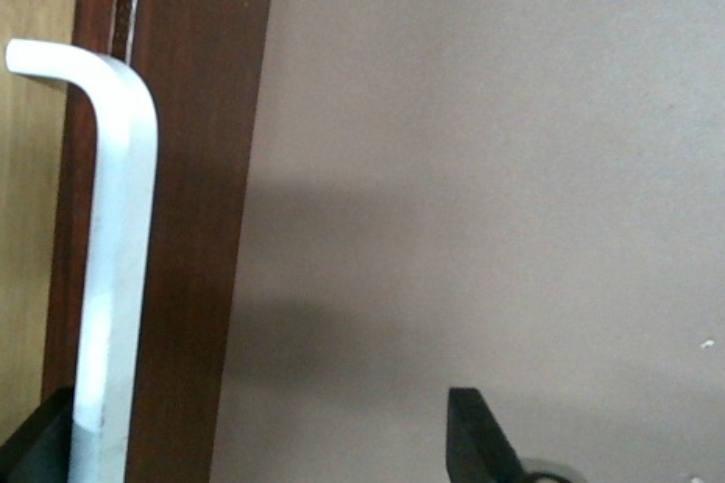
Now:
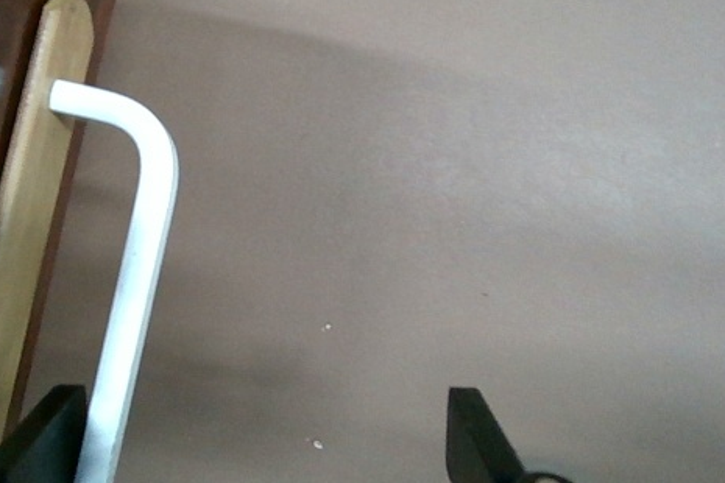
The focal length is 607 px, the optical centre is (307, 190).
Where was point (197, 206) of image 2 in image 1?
[536, 198]
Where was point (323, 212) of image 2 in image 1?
[703, 200]
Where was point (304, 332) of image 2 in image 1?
[681, 346]
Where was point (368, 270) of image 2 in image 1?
out of view
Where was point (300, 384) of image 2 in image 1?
[676, 406]
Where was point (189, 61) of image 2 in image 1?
[518, 27]
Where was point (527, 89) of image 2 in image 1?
out of view
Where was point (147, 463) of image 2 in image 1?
hidden
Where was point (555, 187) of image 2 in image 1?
out of view
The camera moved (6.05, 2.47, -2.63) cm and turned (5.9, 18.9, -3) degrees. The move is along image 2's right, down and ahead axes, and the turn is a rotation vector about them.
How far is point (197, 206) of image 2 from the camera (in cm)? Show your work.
Same point in image 1: (536, 198)
Lens distortion: small
Without the rotation = (536, 198) rotated by (-5.9, -18.9, 3) degrees = (324, 265)
Disparity in x = 324 − 197 = 127 px
Pixels from centre = 324 − 307 = 17 px
Depth = (focal length × move right − pixels from centre × move ahead) ÷ disparity = (607 × 6.05 − 17 × (-2.63)) ÷ 127 = (3672.35 − (-44.71)) ÷ 127 = 3717.06 ÷ 127 = 29.3 cm
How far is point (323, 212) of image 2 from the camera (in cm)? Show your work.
Same point in image 1: (703, 200)
Lens distortion: small
Without the rotation = (703, 200) rotated by (-5.9, -18.9, 3) degrees = (460, 271)
Disparity in x = 460 − 323 = 137 px
Pixels from centre = 460 − 307 = 153 px
Depth = (focal length × move right − pixels from centre × move ahead) ÷ disparity = (607 × 6.05 − 153 × (-2.63)) ÷ 137 = (3672.35 − (-402.39)) ÷ 137 = 4074.74 ÷ 137 = 29.7 cm
